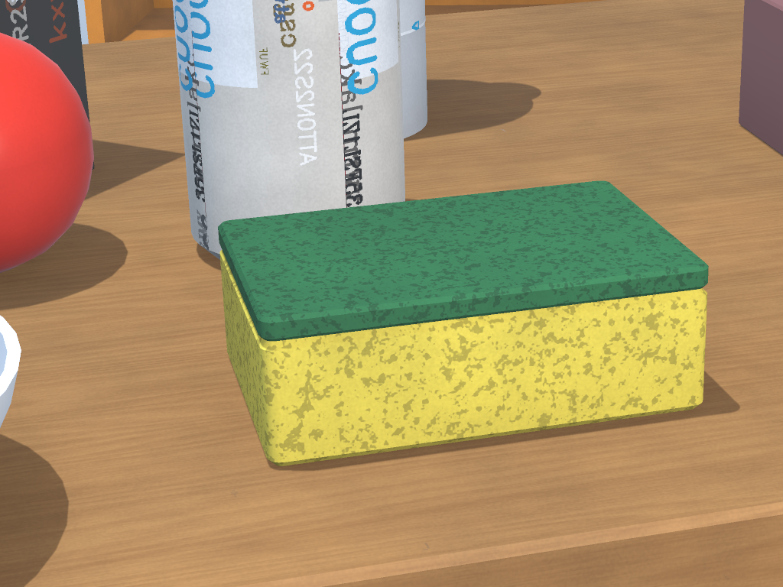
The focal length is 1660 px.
**Question:** Where along the depth axis is the sponge located at <459, 319>, counting from the camera? Tell me briefly.
**Answer:** 38.8 centimetres from the camera.

**Question:** Where along the depth axis is the spot at <128, 26>, counting from the camera? Tell me briefly.
**Answer:** 170.0 centimetres from the camera.

**Question:** Where along the depth axis is the spot at <502, 292>, counting from the camera? Tell me briefly.
**Answer:** 38.7 centimetres from the camera.

**Question:** Where along the depth axis is the spot at <516, 329>, counting from the camera? Tell me briefly.
**Answer:** 39.1 centimetres from the camera.

**Question:** Where along the depth axis is the spot at <702, 118>, counting from the camera? Tell me briefly.
**Answer:** 65.1 centimetres from the camera.

**Question:** Where along the depth axis is the spot at <216, 123>, counting from the camera? Tell me briefly.
**Answer:** 49.1 centimetres from the camera.

**Question:** How do the spot at <570, 251> and the spot at <302, 144> compare, which is closer to the camera? Tell me briefly.
**Answer:** It looks like the spot at <570, 251> is nearer.

